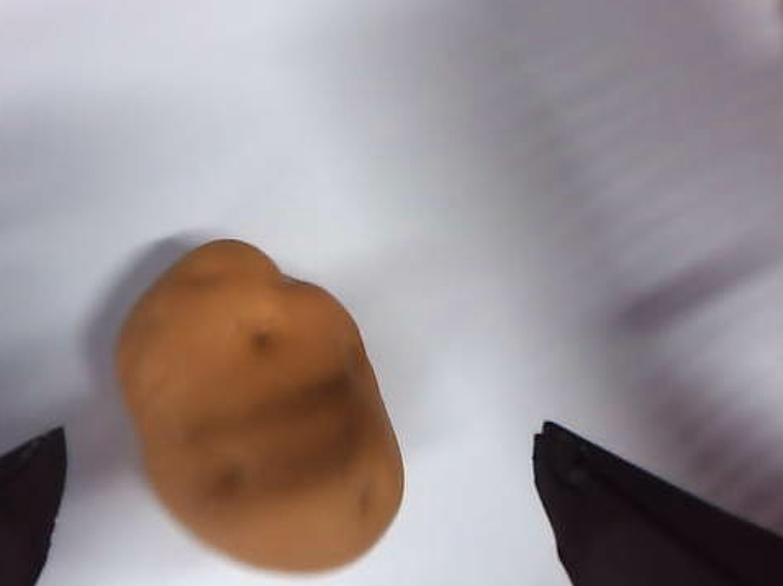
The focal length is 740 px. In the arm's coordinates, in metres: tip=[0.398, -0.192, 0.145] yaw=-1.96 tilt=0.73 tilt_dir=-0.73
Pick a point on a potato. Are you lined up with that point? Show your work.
Potato: pixel (261, 406)
Where the gripper would land, going straight down: (239, 479)
Gap right in the picture ~ 0.005 m
Gap up in the picture ~ 0.018 m
Picture right, in the arm's axes = (cos(yaw), sin(yaw)) = (cos(-1.96), sin(-1.96)) = (-0.379, -0.925)
Picture up, in the arm's axes = (-sin(yaw), cos(yaw)) = (0.925, -0.379)
Move = gap right * picture right + gap up * picture up = 0.005 * (-0.379, -0.925) + 0.018 * (0.925, -0.379) = (0.015, -0.011) m
New position = tip + move = (0.398, -0.192) + (0.015, -0.011) = (0.413, -0.203) m
Distance to move = sqrt(0.015**2 + (-0.011)**2) = 0.019 m
Lined up (within 0.02 m)? 0.019 < 0.02, so yes
